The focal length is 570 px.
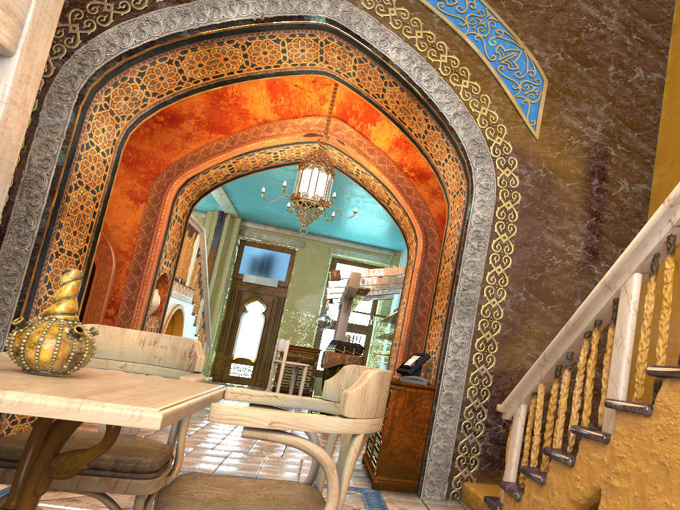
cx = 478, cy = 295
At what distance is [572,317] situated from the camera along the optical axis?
379 cm

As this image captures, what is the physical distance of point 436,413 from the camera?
5423mm

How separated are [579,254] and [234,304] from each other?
39.9 feet

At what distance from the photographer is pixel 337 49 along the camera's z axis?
5.99 m

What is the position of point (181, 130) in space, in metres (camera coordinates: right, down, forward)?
(-4.27, -2.37, 8.12)

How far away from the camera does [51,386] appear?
1517 millimetres

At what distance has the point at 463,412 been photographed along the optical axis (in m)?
5.59

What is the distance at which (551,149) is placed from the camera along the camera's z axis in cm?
611

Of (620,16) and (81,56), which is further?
(620,16)

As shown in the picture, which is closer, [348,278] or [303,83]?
[303,83]

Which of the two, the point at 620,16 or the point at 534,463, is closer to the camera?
the point at 534,463

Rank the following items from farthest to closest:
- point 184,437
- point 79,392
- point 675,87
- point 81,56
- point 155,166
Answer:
point 155,166
point 675,87
point 81,56
point 184,437
point 79,392

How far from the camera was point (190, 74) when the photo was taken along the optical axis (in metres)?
5.85

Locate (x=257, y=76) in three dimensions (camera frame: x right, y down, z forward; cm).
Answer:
(-251, -247, 636)

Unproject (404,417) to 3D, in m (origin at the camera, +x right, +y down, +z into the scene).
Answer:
(-0.68, 1.19, 5.52)

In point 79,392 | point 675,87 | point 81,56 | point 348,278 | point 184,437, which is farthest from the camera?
point 348,278

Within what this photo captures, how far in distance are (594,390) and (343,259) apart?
11746mm

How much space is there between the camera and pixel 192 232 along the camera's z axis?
9.92 metres

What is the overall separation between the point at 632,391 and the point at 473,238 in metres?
2.34

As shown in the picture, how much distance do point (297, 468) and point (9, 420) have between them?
248cm

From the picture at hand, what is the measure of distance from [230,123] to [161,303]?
2.91m

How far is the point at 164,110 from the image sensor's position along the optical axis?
8.07m

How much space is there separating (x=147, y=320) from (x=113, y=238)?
1.21 m
